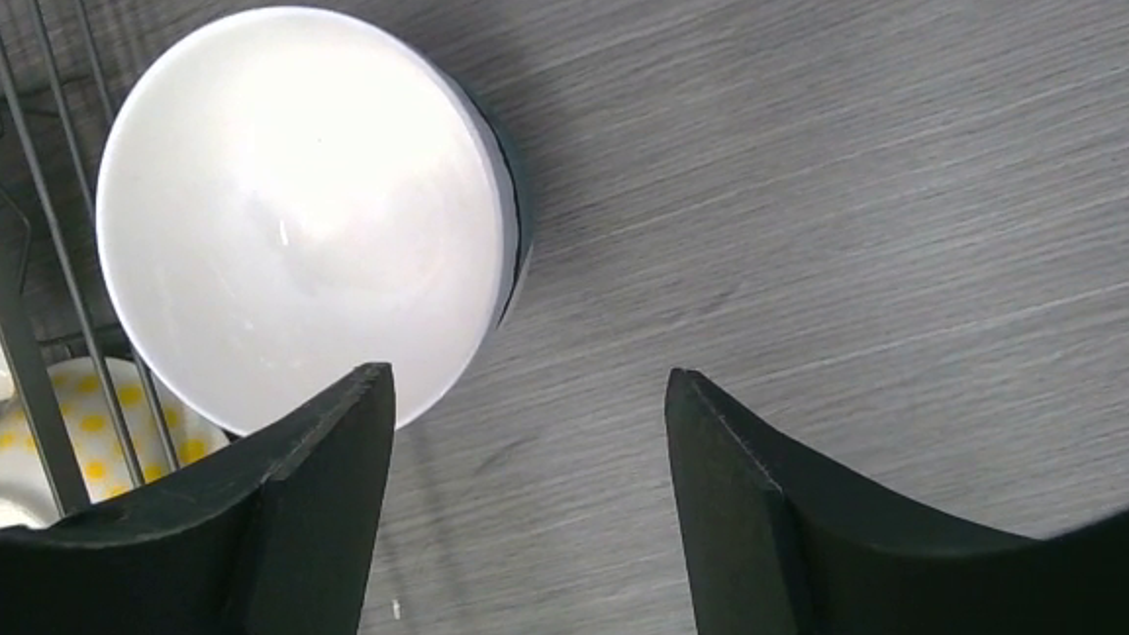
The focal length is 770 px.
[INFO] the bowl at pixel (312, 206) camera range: 25.8cm
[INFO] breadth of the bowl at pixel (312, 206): 11.5cm
